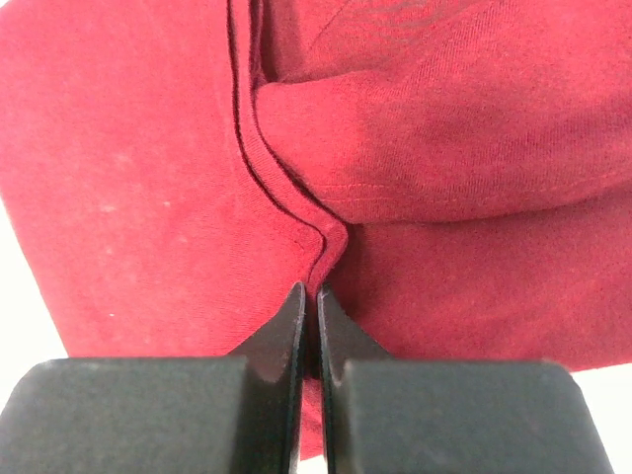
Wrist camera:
Operator: I'd like the distance from the camera to the cloth located at (207, 155).
Robot: 16.7 centimetres
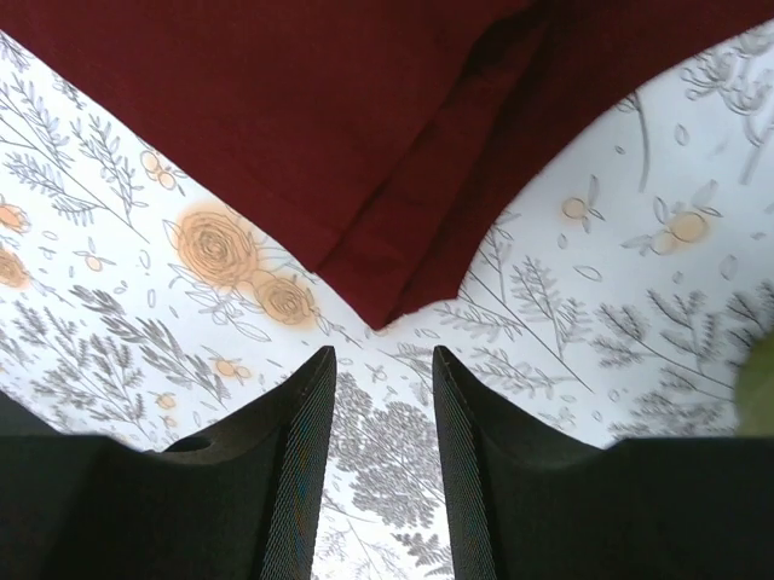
Operator: I'd like the distance from the camera to the maroon cloth located at (351, 126).
Robot: 18.0 centimetres
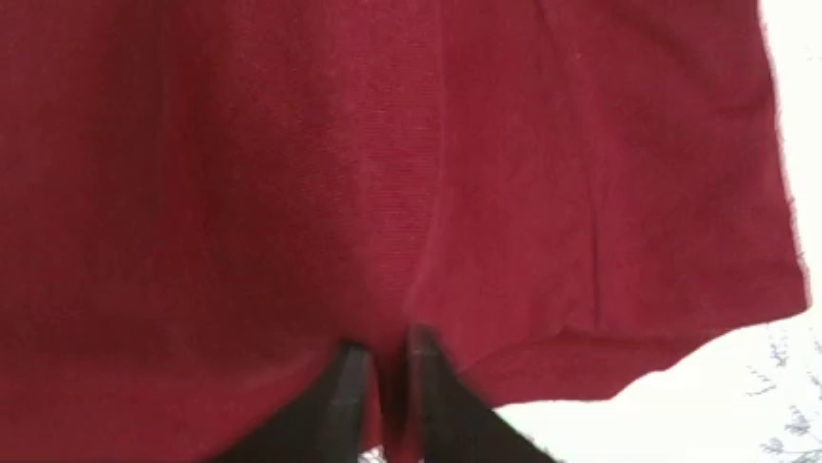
Operator: I'd like the distance from the camera to the maroon cloth located at (132, 218).
Robot: 20.4 centimetres
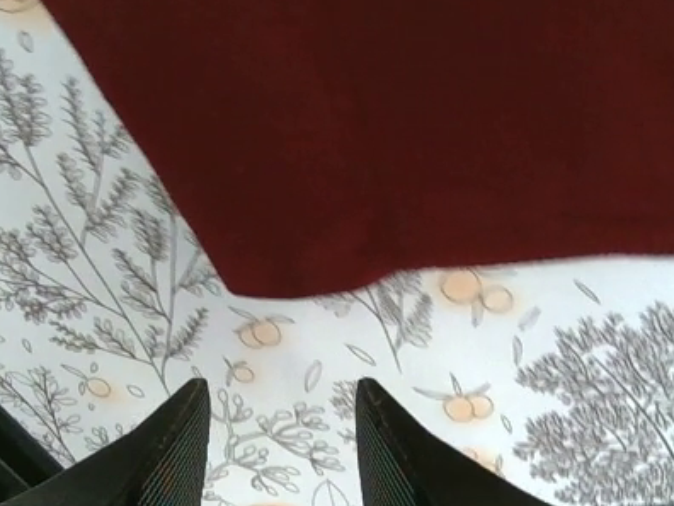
Operator: I'd like the distance from the camera to the maroon cloth located at (366, 84).
Robot: 15.1 centimetres
